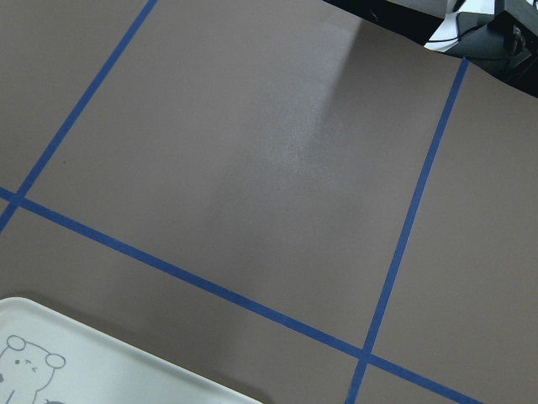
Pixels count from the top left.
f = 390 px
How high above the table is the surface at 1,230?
0.0 in
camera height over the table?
16.7 in
